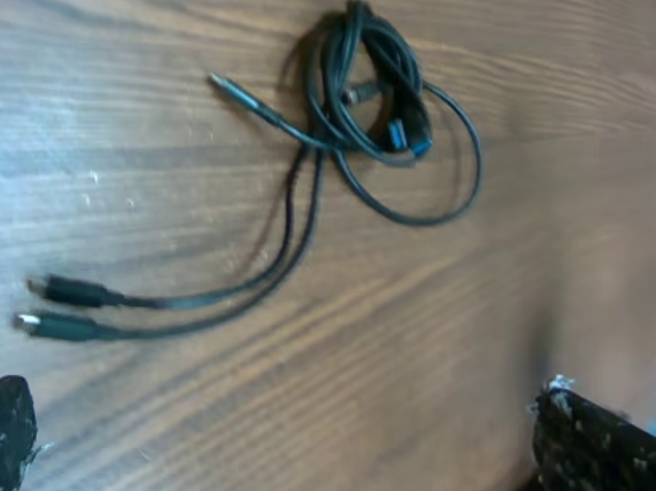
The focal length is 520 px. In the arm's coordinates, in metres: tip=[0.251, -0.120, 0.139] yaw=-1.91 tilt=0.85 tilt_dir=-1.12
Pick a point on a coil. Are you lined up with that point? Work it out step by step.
Coil: pixel (369, 85)
Going straight down, the gripper lands at: (60, 335)
Offset right in the image ≈ 0.181 m
Offset up in the image ≈ 0.152 m
Image right, in the arm's axes = (cos(yaw), sin(yaw)) = (cos(-1.91), sin(-1.91)) = (-0.333, -0.943)
Image up, in the arm's axes = (-sin(yaw), cos(yaw)) = (0.943, -0.333)
Move = offset right × image right + offset up × image up = 0.181 × (-0.333, -0.943) + 0.152 × (0.943, -0.333) = (0.083, -0.221) m
New position = tip + move = (0.251, -0.120) + (0.083, -0.221) = (0.334, -0.341) m
Distance to move = √(0.083² + (-0.221)²) = 0.236 m
Lined up (within 0.02 m)? 0.236 ≥ 0.02, so no
